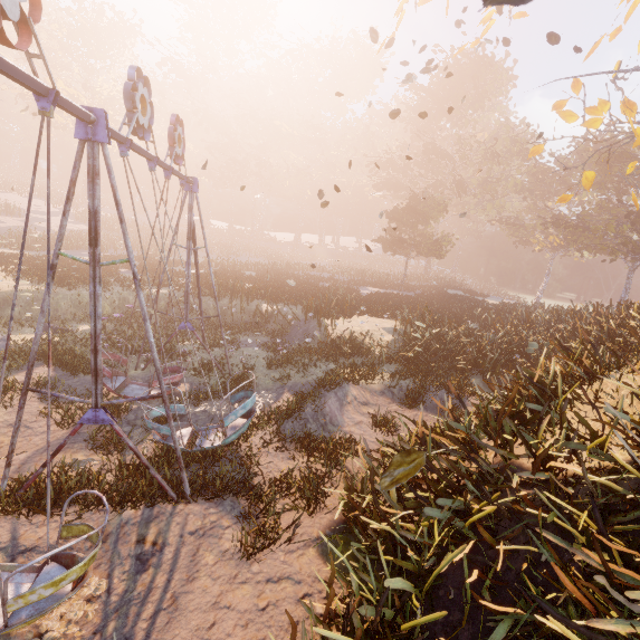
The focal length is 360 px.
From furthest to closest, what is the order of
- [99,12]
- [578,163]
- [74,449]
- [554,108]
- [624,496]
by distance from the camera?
1. [99,12]
2. [578,163]
3. [554,108]
4. [74,449]
5. [624,496]

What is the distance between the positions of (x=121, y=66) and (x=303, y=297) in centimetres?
5897

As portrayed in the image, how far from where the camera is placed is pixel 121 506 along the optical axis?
6153 millimetres

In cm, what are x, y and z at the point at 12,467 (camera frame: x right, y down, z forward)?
(-596, 287, 706)

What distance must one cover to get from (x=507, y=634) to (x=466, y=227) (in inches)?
2877

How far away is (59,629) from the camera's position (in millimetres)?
4610

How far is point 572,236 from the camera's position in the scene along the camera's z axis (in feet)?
118

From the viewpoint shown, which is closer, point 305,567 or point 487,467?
point 487,467

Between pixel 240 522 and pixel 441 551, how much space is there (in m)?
3.24

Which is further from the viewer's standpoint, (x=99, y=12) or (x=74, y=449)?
(x=99, y=12)

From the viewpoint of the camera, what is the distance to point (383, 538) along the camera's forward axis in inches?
210

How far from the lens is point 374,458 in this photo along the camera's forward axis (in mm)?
7231

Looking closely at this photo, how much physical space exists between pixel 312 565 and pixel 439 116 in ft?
159

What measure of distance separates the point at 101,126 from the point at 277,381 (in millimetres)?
8942

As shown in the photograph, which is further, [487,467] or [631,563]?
[487,467]

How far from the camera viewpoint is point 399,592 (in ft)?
15.7

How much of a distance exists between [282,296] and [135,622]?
16.8 metres

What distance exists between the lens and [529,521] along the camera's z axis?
4.13 metres

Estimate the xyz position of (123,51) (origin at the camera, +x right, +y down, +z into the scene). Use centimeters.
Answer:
(-2729, -3728, 5018)

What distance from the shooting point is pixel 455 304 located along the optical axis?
27390 millimetres

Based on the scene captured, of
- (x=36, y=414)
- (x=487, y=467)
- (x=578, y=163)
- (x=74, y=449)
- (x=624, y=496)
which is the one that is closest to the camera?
(x=624, y=496)

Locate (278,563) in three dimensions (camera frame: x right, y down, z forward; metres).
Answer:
(-0.63, 3.76, 5.53)

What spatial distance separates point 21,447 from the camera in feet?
26.7
